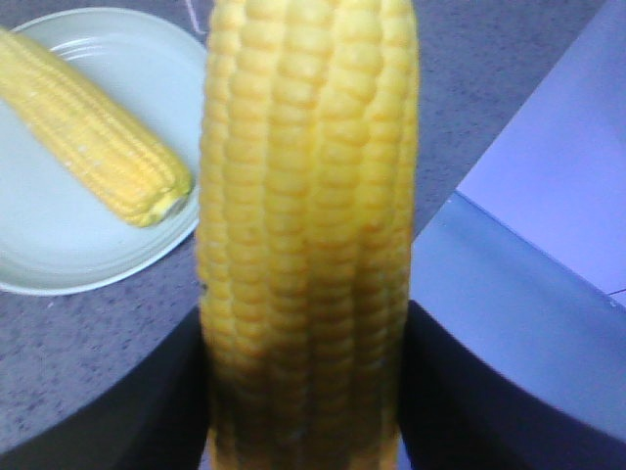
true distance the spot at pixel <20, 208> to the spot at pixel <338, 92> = 0.29 meters.
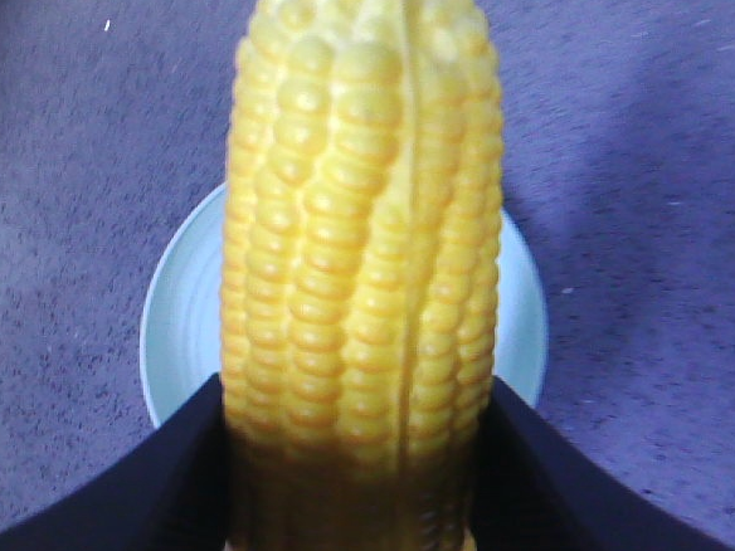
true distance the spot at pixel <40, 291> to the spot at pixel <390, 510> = 0.34 meters.
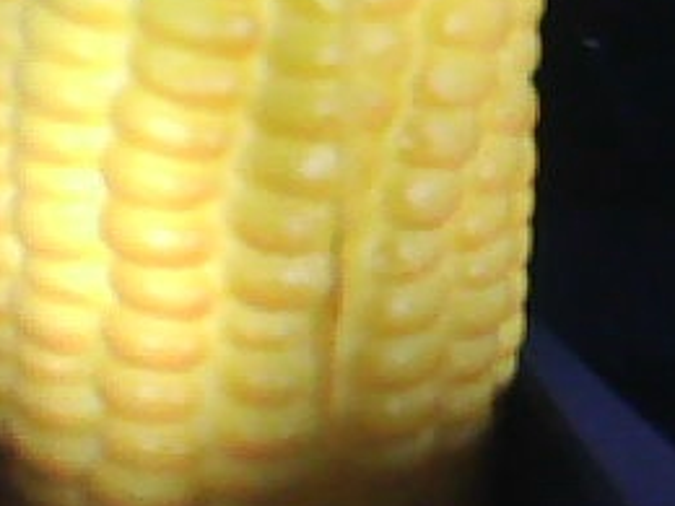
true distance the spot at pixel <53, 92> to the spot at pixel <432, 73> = 0.03 meters.
